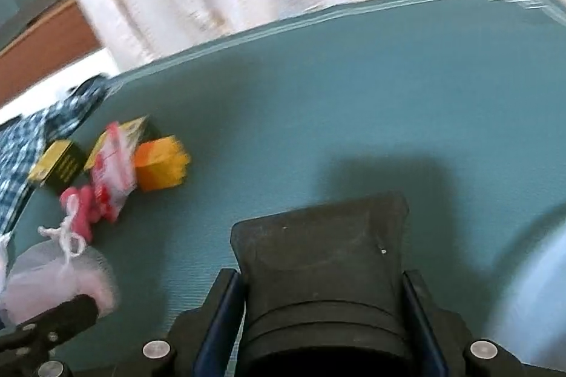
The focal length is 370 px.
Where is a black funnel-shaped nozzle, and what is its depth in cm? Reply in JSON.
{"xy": [324, 347], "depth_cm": 8.3}
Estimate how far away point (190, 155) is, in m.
0.340
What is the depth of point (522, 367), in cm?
6.6
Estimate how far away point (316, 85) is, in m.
0.367
